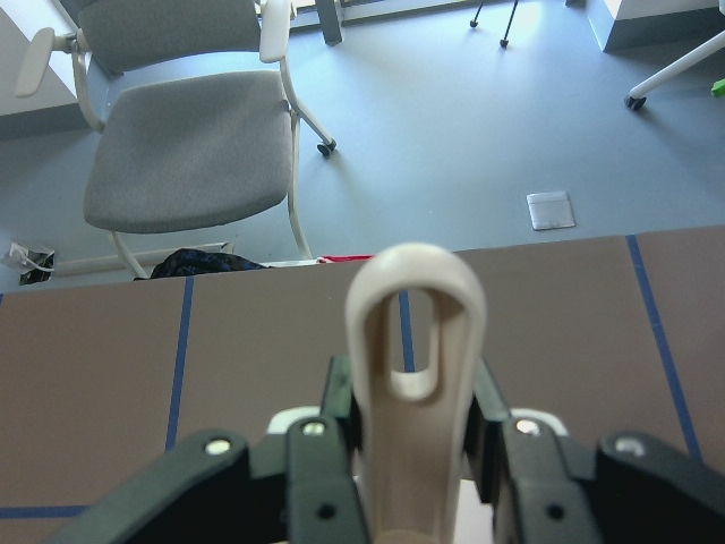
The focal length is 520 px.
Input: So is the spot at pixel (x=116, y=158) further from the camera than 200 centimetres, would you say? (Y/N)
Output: N
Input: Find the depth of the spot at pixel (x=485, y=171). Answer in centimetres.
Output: The depth is 145.8 centimetres.
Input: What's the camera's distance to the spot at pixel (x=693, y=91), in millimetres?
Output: Depth: 1487 millimetres.
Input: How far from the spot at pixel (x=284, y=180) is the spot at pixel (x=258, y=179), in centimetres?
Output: Approximately 5.2 centimetres.
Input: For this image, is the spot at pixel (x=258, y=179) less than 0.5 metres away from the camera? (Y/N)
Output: N
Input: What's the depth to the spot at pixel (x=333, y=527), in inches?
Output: The spot at pixel (x=333, y=527) sits about 3.1 inches away.
